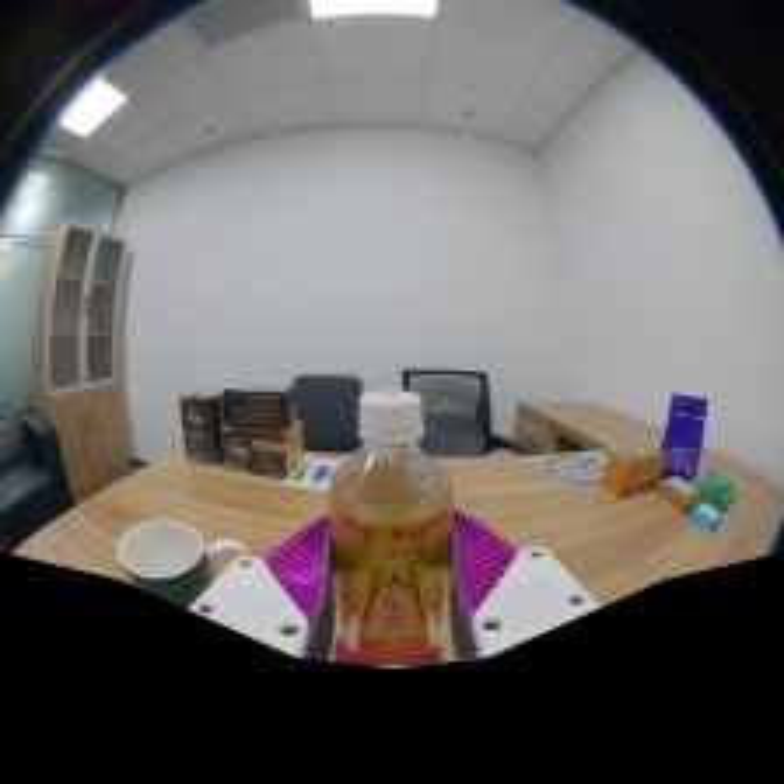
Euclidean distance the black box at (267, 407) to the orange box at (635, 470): 698 mm.
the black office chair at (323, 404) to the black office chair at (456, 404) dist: 638 mm.
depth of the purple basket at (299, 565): 92 mm.
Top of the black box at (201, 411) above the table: 152 mm.
